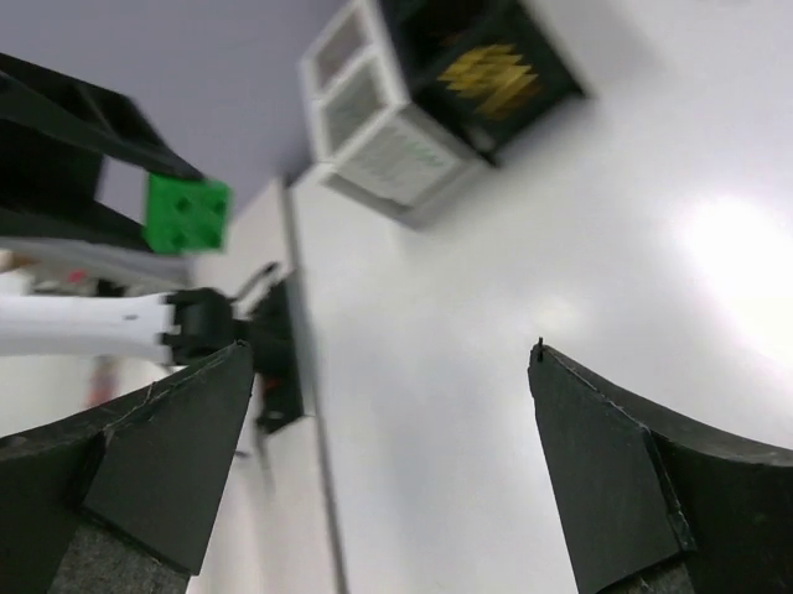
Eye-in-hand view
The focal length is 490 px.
Input: What's the straight-line gap from fingertip to the black tray at [539, 93]? No need to be exact.
Output: 37 cm.
Input: Is the fingertip distance to the white box at [378, 118] shorter than 70 cm? (yes/no)
Output: Yes.
